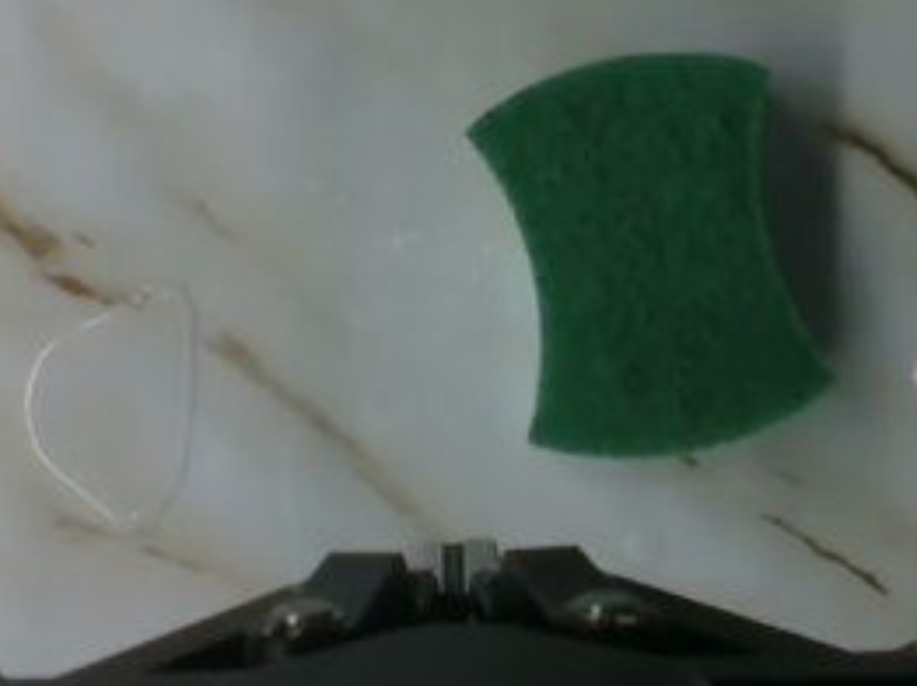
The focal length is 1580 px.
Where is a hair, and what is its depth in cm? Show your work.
Location: (113, 418)
Endpoints: (102, 517), (118, 304)
Size in the image = √((118 - 102)² + (517 - 304)²) = 214 px
True size ≈ 5.7 cm
Distance = focal length · true size / size in the image = 1580 · 5.7 / 214 = 42.1 cm
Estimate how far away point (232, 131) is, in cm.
42.5
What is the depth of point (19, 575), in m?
0.422
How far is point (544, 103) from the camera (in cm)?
39.7
